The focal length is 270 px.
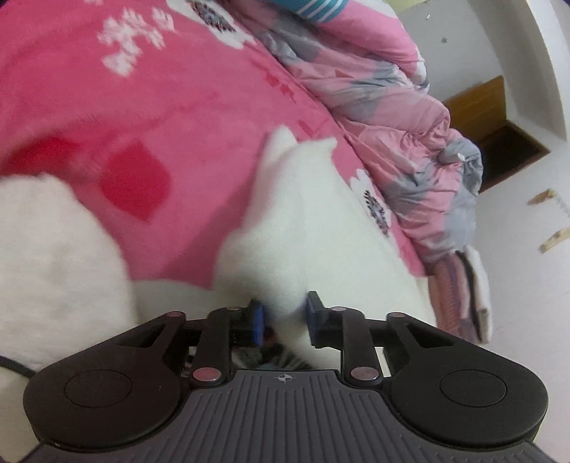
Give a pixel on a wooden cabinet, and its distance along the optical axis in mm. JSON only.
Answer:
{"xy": [477, 103], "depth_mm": 1829}

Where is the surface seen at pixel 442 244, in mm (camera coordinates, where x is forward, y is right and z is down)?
(810, 540, 31)

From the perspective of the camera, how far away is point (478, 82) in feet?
6.098

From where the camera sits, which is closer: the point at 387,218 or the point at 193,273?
the point at 193,273

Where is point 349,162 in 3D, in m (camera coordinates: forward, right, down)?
(0.605, 0.149, -0.171)

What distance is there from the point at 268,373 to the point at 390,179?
729mm

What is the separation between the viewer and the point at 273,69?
494mm

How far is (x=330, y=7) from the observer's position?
44.5 cm

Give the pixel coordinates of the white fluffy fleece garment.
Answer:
[320,232]

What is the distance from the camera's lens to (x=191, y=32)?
0.912 feet

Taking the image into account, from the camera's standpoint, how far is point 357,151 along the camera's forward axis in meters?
0.697

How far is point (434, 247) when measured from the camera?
2.672ft

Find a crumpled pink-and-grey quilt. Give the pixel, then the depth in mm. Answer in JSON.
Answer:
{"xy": [392, 118], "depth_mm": 683}

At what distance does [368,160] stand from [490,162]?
2.294 meters

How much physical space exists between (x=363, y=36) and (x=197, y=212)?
2.207 feet

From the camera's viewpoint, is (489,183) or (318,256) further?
(489,183)

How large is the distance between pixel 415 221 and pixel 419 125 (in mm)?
318

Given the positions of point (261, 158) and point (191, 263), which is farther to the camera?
point (261, 158)

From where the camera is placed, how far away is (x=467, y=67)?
1811 millimetres

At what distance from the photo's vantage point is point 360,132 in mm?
686
